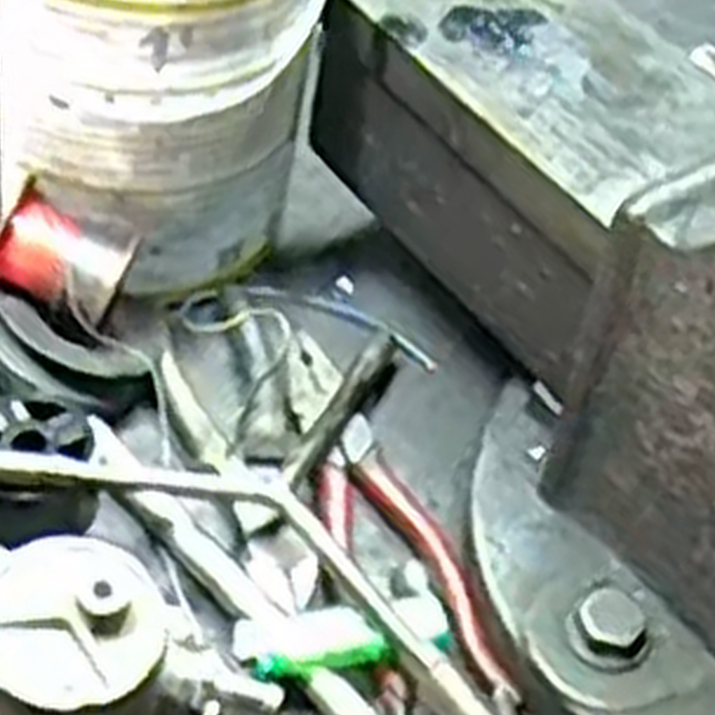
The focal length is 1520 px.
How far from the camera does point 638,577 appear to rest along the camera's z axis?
57.9cm

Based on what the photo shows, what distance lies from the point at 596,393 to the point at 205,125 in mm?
199

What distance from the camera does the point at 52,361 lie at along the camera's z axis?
62.3 cm

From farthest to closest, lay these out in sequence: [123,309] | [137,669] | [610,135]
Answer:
[123,309], [610,135], [137,669]

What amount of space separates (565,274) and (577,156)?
4.7 cm

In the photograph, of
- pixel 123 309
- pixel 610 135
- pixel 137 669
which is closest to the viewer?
pixel 137 669

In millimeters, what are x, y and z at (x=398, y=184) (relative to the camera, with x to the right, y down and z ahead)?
(18, -75, 657)

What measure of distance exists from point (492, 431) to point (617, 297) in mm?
129

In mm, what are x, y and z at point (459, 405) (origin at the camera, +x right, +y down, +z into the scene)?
(46, 21, 678)

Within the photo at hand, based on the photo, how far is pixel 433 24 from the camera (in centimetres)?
61.4

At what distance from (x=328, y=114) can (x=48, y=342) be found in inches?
6.41

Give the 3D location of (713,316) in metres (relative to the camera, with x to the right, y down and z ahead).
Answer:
(0.113, -0.013, 0.483)

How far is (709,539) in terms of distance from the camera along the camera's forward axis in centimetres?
53.1

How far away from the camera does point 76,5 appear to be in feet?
1.863

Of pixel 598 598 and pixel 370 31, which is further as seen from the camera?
pixel 370 31

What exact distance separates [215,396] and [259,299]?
0.181ft

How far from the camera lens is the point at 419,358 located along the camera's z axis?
2.277 ft

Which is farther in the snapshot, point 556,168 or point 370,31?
point 370,31

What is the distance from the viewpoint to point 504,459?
2.047 feet

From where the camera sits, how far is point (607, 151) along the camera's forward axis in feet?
1.870

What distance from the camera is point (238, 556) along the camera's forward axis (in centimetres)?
60.4

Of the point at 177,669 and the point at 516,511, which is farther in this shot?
the point at 516,511

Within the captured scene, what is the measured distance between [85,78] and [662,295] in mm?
242
